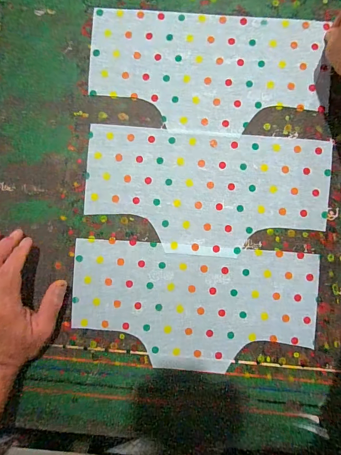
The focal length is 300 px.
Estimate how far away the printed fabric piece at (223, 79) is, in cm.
40.6
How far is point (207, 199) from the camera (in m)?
0.394
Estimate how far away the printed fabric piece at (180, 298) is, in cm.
39.6
